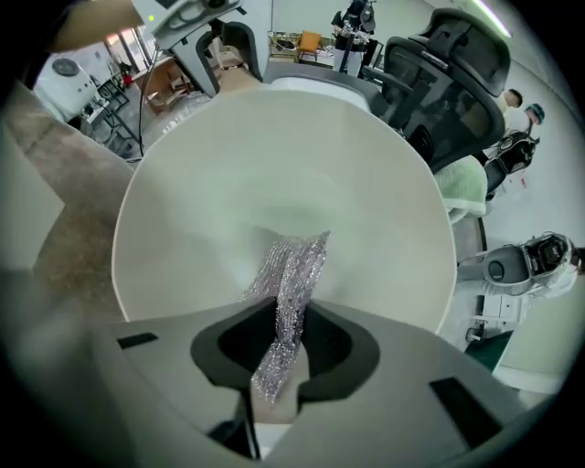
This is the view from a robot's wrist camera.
Q1. how much further back is the spot at pixel 352,111 compared to the spot at pixel 249,319
A: 17.3 centimeters
B: 5.7 centimeters
C: 8.2 centimeters
D: 11.9 centimeters
A1. B

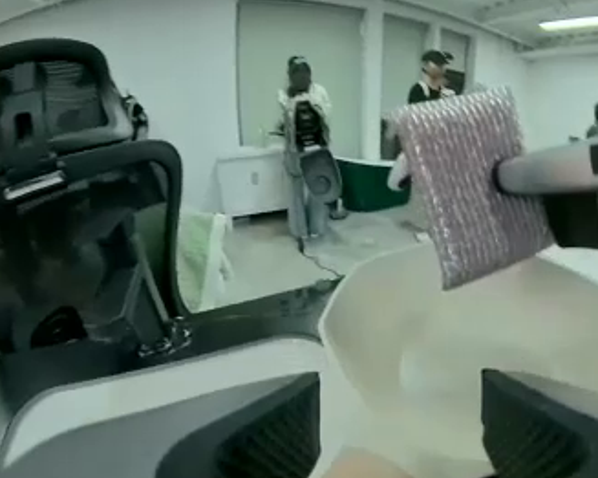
Q2. how much further back is the spot at pixel 194,88 compared to the spot at pixel 500,228
A: 276.3 centimeters
B: 560.8 centimeters
A2. A

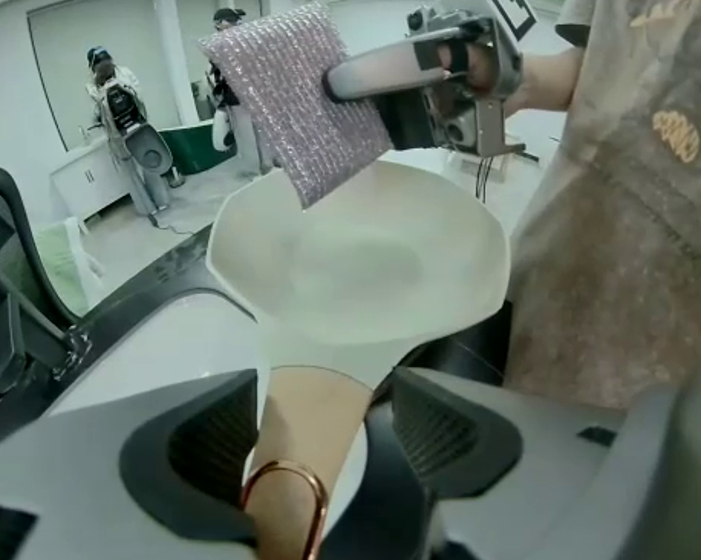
Q3. how much further back is the spot at pixel 421,199 compared to the spot at pixel 485,338
A: 8.0 centimeters
B: 3.9 centimeters
C: 1.9 centimeters
A3. B

